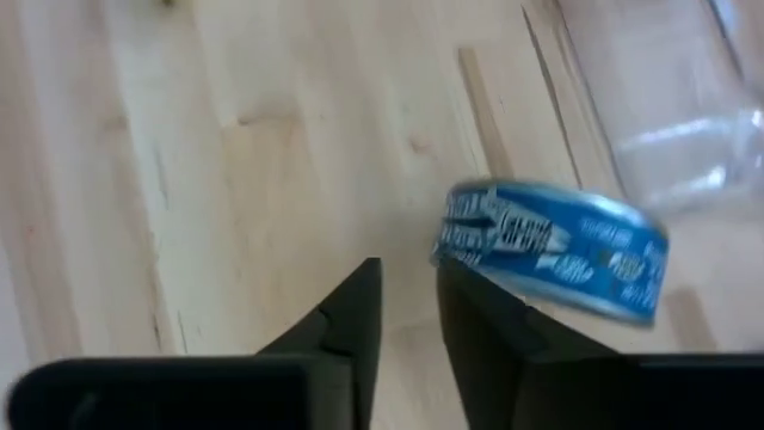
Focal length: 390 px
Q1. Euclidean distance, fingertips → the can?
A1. Approx. 4.6 cm

